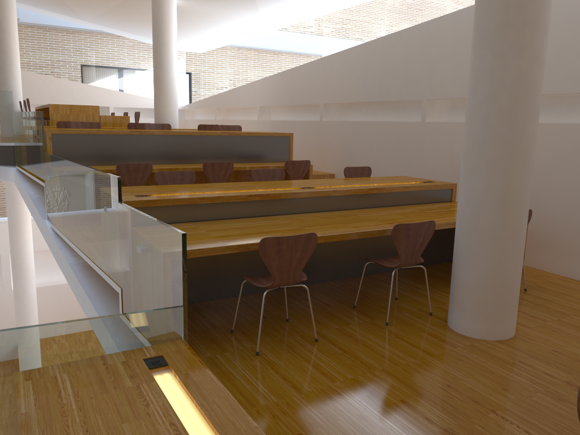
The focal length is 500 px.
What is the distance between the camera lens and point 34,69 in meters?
11.7

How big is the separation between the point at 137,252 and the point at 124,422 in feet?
4.59

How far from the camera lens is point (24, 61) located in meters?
11.6

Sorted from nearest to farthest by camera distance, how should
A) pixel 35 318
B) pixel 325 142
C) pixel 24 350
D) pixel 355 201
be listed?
pixel 24 350
pixel 355 201
pixel 325 142
pixel 35 318

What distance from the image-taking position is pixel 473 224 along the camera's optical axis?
10.2 feet

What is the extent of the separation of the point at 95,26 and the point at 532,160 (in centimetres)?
1188

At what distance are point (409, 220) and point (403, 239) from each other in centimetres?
60

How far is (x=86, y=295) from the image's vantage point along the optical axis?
4227mm

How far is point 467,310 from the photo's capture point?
10.5 feet

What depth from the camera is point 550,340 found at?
3.19 meters

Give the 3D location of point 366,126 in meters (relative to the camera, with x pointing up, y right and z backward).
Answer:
(1.25, 1.05, -6.91)

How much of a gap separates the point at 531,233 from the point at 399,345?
2.53 metres

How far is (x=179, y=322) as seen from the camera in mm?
2529

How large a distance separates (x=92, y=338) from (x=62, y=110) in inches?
266

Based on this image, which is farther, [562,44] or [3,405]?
[562,44]

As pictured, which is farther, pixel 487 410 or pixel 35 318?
pixel 35 318

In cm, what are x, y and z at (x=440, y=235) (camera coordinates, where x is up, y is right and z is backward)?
(-18, 147, -489)

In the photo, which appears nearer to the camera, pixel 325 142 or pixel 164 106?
pixel 325 142

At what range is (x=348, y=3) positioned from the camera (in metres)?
7.25

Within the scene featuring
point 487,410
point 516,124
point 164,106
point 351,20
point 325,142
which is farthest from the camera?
point 164,106

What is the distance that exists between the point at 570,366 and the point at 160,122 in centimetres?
775

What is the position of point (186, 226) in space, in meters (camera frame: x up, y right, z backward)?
(-0.06, -0.71, -3.45)

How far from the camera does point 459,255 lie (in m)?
3.24
